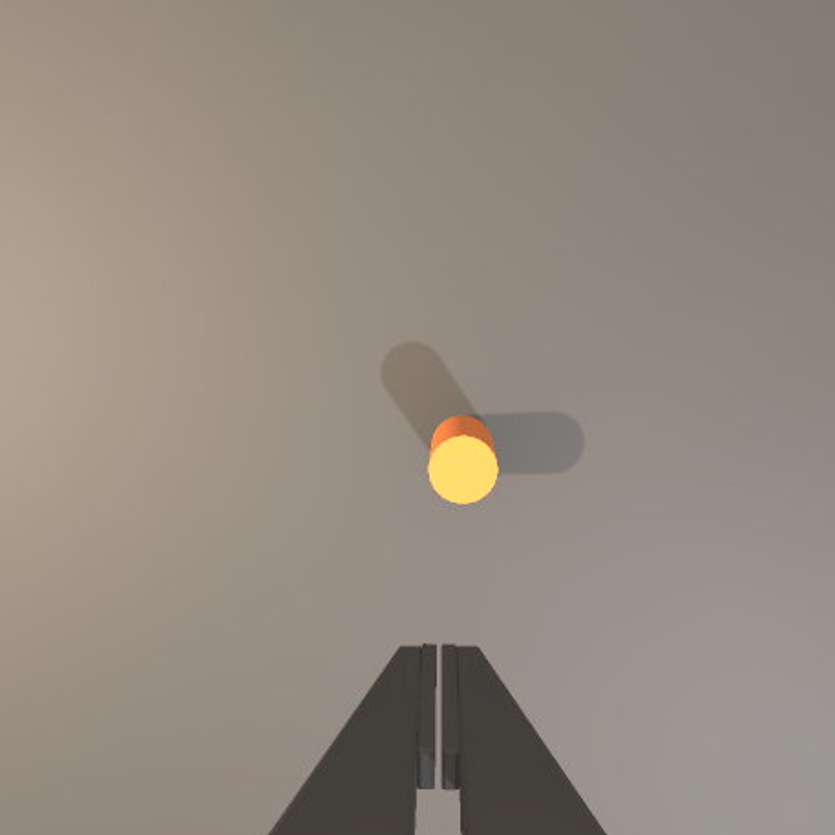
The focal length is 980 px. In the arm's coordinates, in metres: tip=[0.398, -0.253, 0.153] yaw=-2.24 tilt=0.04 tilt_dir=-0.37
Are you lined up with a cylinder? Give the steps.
Cylinder: at (463, 459)
Going straight down, the gripper lands at: (447, 444)
Error right in the image ≈ 0.005 m
Error up in the image ≈ -0.004 m
Image right, in the arm's axes = (cos(yaw), sin(yaw)) = (cos(-2.24), sin(-2.24)) = (-0.620, -0.784)
Image up, in the arm's axes = (-sin(yaw), cos(yaw)) = (0.784, -0.620)
Move = error right · image right + error up · image up = 0.005 · (-0.620, -0.784) + (-0.004) · (0.784, -0.620) = (-0.006, -0.001) m
Goal = tip + move = (0.398, -0.253) + (-0.006, -0.001) = (0.392, -0.254) m
Length of the move = √((-0.006)² + (-0.001)²) = 0.006 m
Lined up (within 0.02 m)? 0.006 < 0.02, so yes
